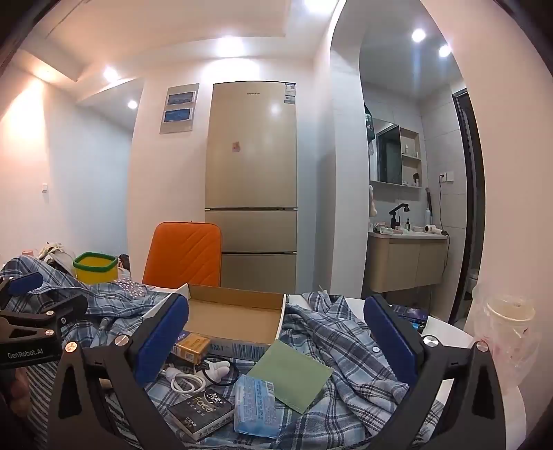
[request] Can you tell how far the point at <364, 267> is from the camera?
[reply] The camera is 1325 millimetres from the point at <364, 267>.
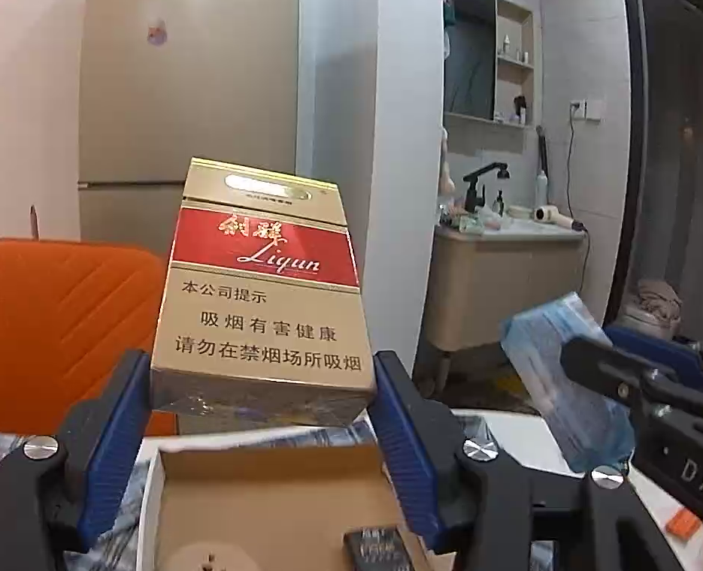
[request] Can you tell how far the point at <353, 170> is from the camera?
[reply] The camera is 1369 millimetres from the point at <353, 170>.
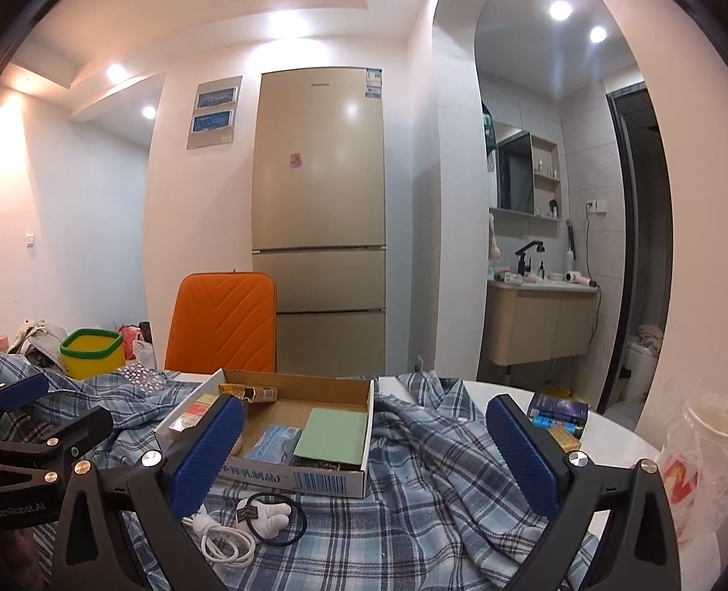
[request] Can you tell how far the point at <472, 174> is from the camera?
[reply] The camera is 1176 millimetres from the point at <472, 174>.
